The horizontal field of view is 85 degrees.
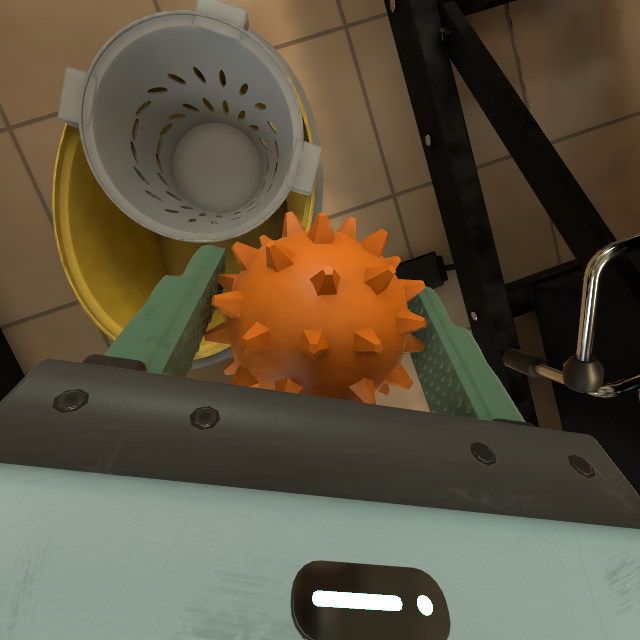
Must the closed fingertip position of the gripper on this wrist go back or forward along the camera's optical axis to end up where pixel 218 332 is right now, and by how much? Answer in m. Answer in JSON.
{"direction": "back", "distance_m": 0.032}

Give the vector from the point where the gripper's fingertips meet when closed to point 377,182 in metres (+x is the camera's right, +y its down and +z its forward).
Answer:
(0.111, -0.249, 0.517)

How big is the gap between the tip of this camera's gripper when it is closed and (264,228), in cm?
53.6

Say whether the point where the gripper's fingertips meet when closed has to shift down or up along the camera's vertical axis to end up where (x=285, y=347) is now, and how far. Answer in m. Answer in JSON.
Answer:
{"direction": "down", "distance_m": 0.022}

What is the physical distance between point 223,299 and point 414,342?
0.069 meters

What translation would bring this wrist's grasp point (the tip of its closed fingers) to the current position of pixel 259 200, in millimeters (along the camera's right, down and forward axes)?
(-75, -136, 288)

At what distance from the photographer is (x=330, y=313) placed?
0.323 feet

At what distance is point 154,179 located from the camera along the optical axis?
436 millimetres

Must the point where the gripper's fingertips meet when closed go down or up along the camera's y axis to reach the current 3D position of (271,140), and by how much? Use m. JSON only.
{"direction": "up", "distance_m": 0.210}

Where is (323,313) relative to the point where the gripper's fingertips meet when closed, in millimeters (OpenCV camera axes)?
(2, 13, -54)

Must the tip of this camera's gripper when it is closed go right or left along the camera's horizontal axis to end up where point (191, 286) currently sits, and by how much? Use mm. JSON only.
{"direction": "left", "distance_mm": 40}

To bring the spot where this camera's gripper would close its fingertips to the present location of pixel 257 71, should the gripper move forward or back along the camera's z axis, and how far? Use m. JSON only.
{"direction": "forward", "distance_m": 0.224}

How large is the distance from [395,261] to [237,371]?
0.072 meters

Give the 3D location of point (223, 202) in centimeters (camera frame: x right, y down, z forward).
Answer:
(-13.7, -16.6, 49.6)

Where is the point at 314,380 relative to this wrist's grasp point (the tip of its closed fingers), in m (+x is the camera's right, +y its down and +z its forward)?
(-0.001, 0.032, -0.049)

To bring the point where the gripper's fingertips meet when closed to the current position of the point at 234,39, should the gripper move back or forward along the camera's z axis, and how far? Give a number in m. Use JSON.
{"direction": "forward", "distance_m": 0.202}

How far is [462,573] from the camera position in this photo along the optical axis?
46 mm

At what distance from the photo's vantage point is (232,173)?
0.491 m

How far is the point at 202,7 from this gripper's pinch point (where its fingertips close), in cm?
36.9

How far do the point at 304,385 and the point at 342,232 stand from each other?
0.057 meters
